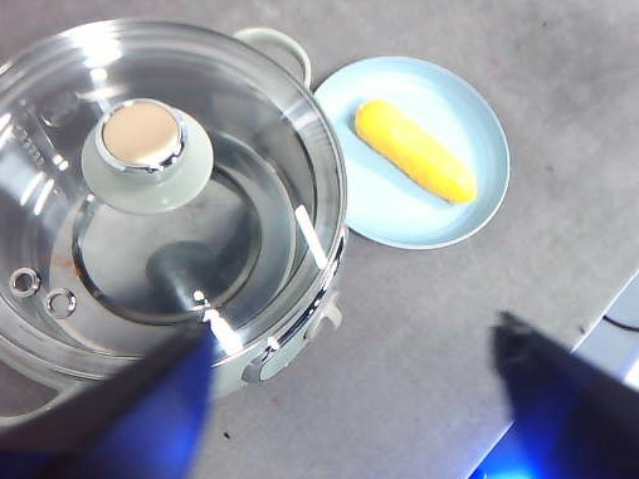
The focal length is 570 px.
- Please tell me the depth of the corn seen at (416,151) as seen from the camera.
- 50.7 cm or so.
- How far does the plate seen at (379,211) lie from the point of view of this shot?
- That's 51.5 cm.
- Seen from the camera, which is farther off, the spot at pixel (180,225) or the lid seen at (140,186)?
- The spot at pixel (180,225) sits farther back.
